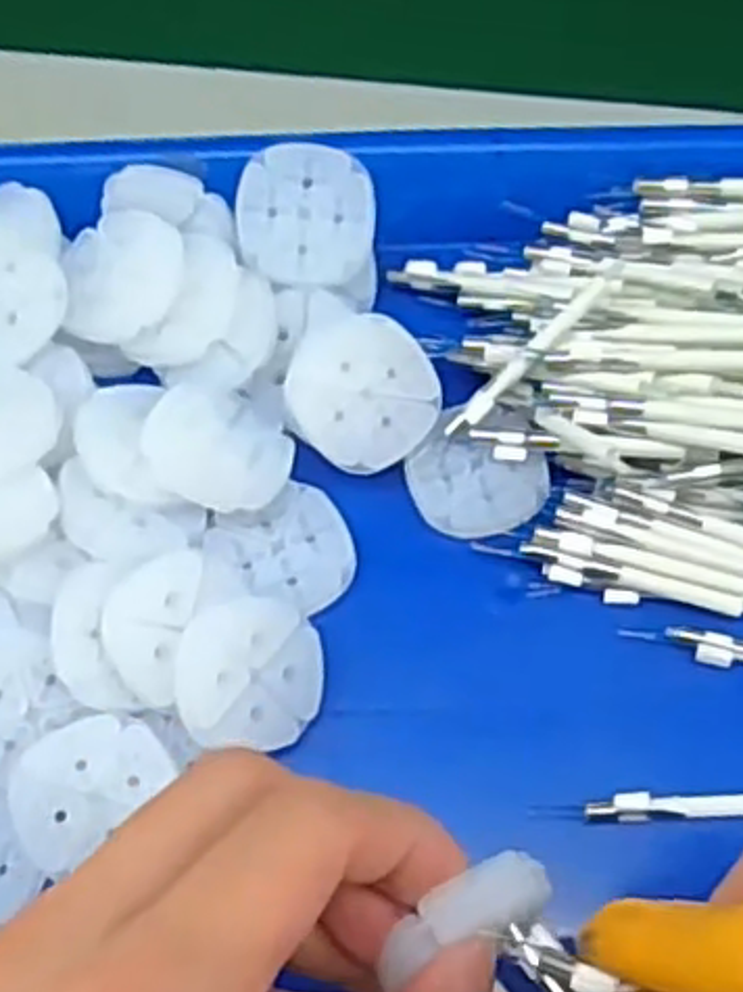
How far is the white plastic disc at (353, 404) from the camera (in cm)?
29.5
